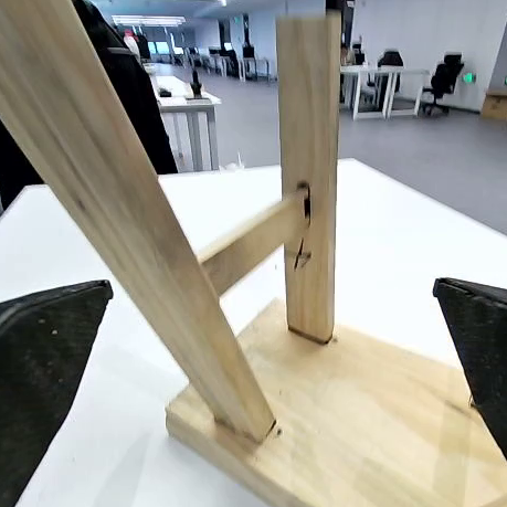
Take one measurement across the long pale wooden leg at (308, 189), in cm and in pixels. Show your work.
Physical size: about 20.6 cm
Edge pixels: (308, 19), (308, 337)
Size in pixels = 337 - 19 = 318 px
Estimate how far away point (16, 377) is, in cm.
6.4
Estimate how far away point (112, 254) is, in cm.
12.4
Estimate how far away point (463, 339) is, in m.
0.09
